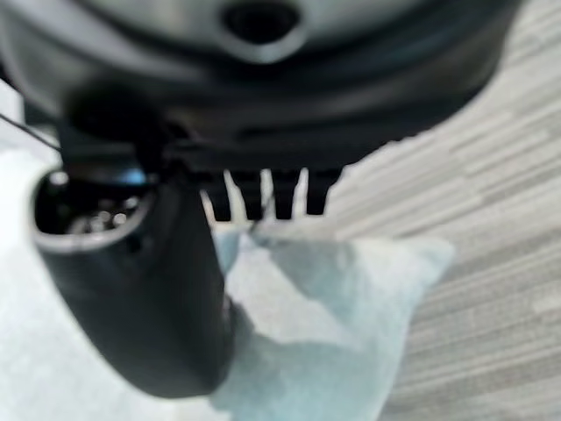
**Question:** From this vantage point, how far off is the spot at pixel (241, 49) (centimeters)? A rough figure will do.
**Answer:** 5 cm.

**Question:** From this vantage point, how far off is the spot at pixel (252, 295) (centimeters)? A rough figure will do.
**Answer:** 17 cm.

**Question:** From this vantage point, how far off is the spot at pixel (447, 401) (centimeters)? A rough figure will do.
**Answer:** 45 cm.

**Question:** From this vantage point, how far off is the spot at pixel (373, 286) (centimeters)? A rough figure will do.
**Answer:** 19 cm.

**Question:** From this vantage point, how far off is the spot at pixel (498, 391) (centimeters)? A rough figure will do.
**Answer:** 42 cm.

